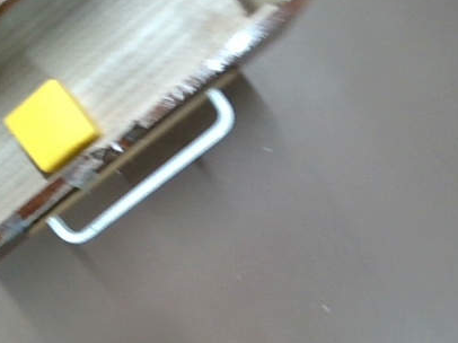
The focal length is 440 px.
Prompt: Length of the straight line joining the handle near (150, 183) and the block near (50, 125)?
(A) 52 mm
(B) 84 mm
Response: (B)

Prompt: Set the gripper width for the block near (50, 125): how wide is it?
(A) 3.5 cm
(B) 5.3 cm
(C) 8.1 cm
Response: (B)

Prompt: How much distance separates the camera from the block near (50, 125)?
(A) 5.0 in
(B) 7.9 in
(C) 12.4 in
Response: (C)

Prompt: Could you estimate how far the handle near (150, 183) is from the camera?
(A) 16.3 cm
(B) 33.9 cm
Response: (B)

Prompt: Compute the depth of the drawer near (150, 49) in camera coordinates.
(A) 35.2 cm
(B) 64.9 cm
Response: (A)

